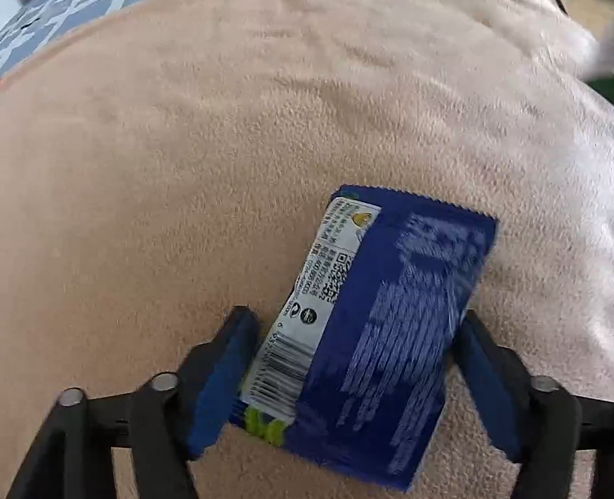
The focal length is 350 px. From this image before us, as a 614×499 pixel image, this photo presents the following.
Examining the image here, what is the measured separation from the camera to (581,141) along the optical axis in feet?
0.487

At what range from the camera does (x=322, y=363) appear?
10.3cm

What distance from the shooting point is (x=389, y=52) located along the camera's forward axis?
181 mm

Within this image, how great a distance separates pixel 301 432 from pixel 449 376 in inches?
2.08

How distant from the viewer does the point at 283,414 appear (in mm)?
102

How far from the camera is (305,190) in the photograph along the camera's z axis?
0.467 feet

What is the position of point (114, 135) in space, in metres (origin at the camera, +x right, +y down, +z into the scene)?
(-0.112, -0.061, 0.167)

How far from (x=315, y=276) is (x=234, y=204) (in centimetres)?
5.2

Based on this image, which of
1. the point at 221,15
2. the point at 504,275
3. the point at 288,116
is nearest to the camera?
the point at 504,275

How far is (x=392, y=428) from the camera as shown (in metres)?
0.093

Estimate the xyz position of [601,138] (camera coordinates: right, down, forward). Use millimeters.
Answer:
(184, -68, 149)

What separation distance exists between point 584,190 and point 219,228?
18.0 cm

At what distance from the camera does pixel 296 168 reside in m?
0.148

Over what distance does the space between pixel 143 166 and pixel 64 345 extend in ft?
0.307

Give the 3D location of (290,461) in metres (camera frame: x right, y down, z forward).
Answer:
(-0.008, 0.070, 0.099)

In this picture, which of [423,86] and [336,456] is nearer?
[336,456]

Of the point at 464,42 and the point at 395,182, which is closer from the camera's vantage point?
the point at 395,182

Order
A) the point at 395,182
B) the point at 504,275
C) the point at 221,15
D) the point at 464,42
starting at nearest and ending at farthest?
the point at 504,275 < the point at 395,182 < the point at 464,42 < the point at 221,15

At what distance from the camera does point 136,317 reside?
124 mm

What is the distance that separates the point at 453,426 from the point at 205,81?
0.209 m

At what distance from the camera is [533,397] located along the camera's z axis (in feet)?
0.209

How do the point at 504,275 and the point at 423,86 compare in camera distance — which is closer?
the point at 504,275
